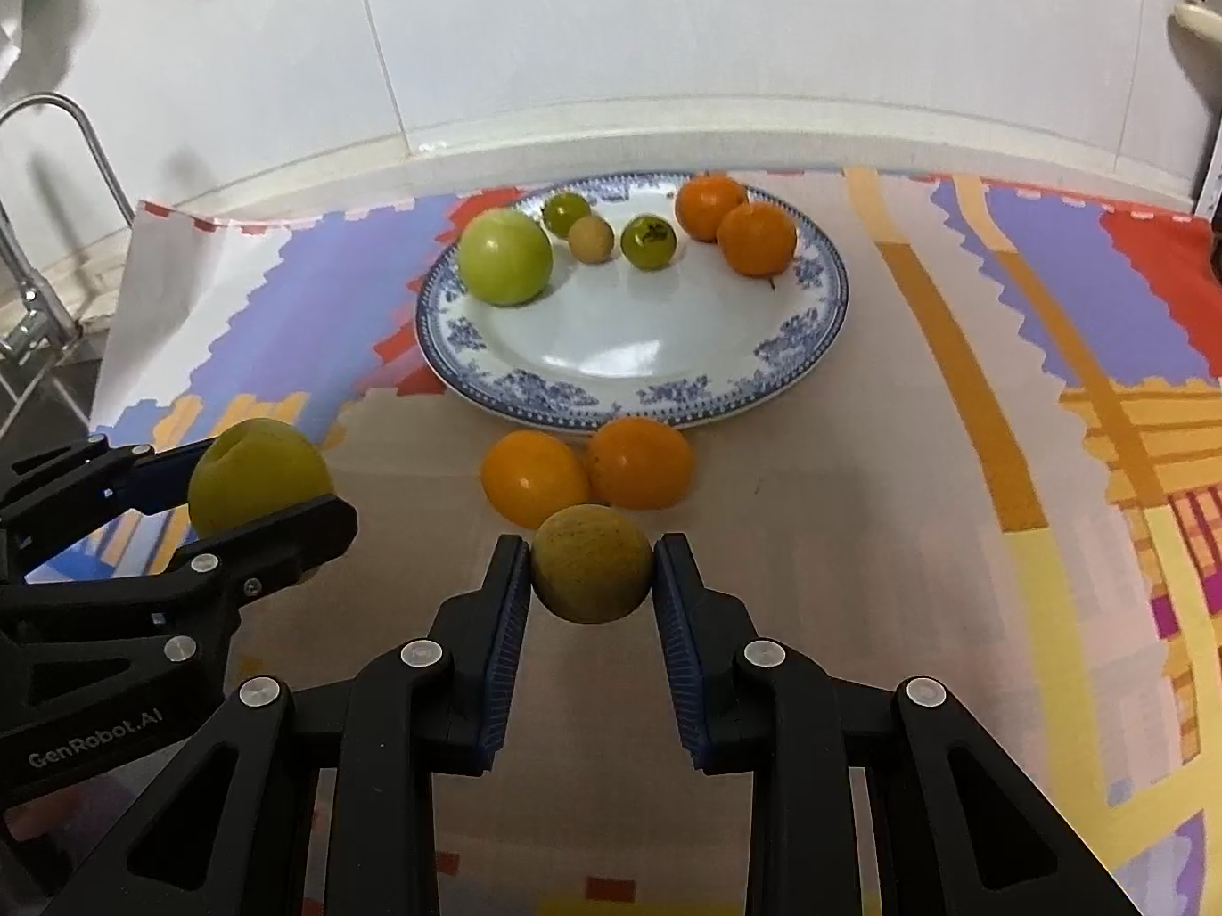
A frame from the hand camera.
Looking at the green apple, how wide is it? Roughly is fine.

2 inches

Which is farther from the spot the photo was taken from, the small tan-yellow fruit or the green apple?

the green apple

